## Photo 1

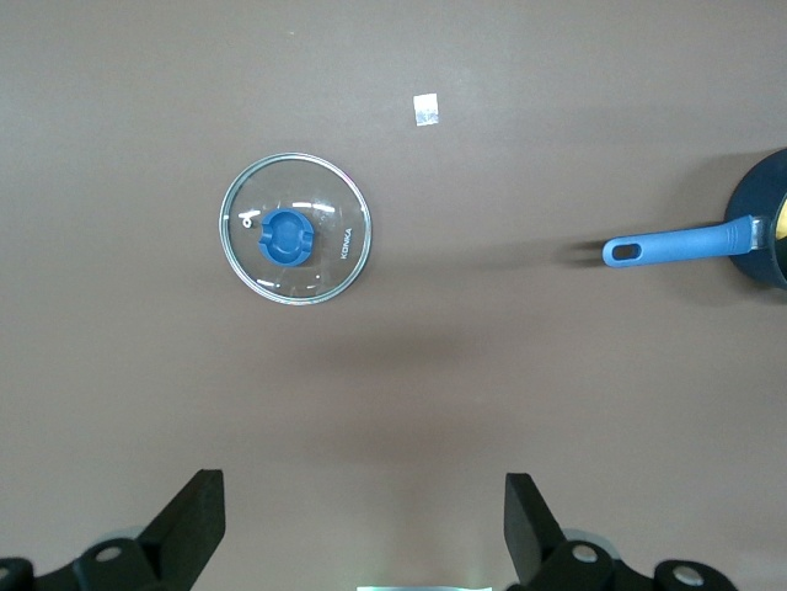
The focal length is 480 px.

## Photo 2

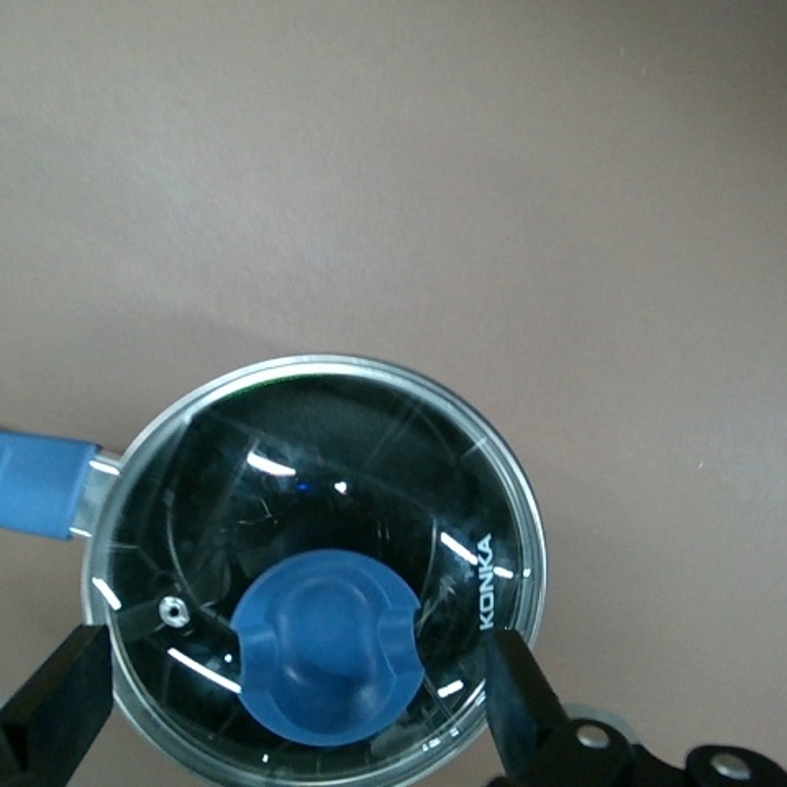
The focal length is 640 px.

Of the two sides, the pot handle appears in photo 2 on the left.
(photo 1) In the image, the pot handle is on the right.
